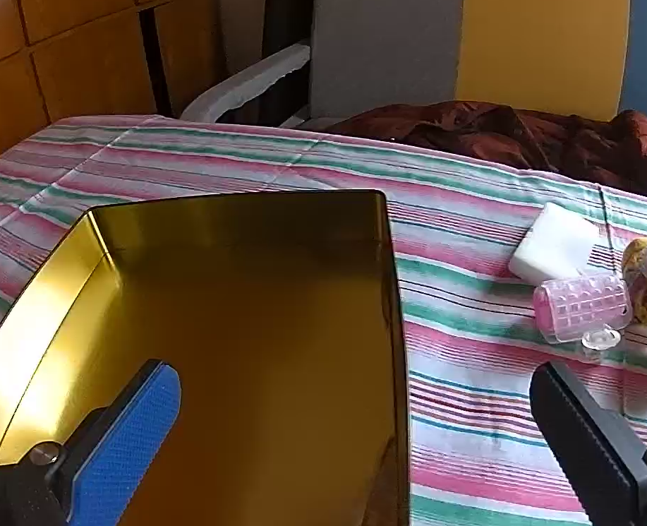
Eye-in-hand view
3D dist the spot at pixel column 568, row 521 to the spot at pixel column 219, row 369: 0.235 meters
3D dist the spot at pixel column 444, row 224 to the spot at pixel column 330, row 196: 0.112 meters
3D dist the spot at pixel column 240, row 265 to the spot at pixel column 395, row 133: 0.421 meters
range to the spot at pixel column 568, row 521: 0.174 meters
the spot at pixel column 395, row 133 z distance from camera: 0.674 meters
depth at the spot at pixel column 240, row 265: 0.362 meters
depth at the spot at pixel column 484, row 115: 0.642 meters
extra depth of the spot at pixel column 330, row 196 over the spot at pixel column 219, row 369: 0.056 meters
